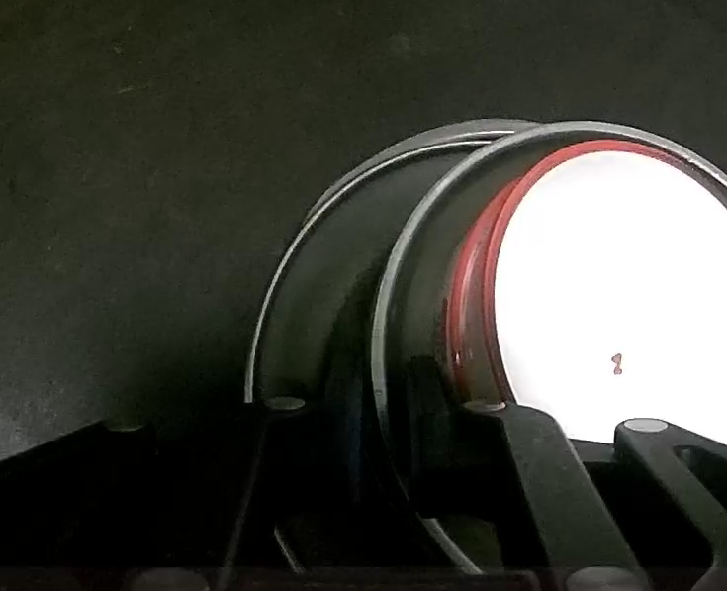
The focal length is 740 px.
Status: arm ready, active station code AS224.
please estimate depth for the white red-rimmed bowl located at (636, 297)
[cm] Format: JSON Answer: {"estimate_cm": 15.8}
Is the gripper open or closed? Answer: It looks open.
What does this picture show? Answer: It shows a white round dish with a red rim sitting among round metal-rimmed dishes on a dark surface, with black gripper fingers in front.
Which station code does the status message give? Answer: The active station code is AS224.
From the camera, how far is the surface at (609, 20)? [cm] Format: JSON Answer: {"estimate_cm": 30.2}
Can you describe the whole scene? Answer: Several round dishes with shiny metal rims overlap on a dark surface, and a bright white round item with a red rim sits on the right. Black gripper parts with pale round tips reach in along the bottom. The left and upper parts of the surface are mostly empty.
